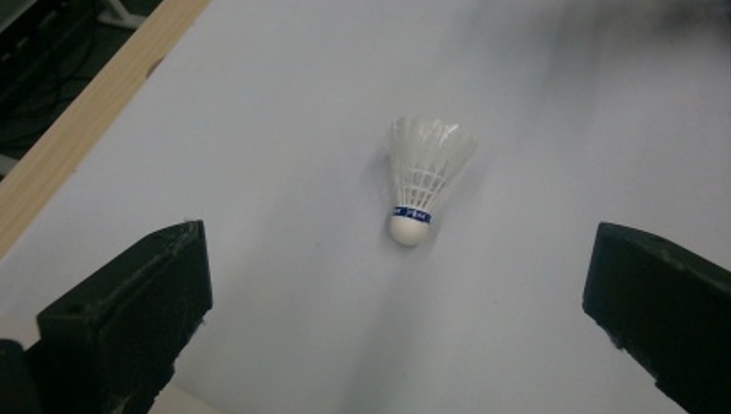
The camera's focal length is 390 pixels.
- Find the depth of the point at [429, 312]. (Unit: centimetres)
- 25.3 centimetres
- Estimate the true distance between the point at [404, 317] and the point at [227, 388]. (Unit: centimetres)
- 12.4 centimetres
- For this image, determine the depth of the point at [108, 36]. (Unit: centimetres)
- 159.5 centimetres
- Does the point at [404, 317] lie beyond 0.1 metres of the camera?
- yes
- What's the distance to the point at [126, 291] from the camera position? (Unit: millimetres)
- 60 millimetres
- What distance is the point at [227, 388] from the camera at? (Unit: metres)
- 0.246 metres
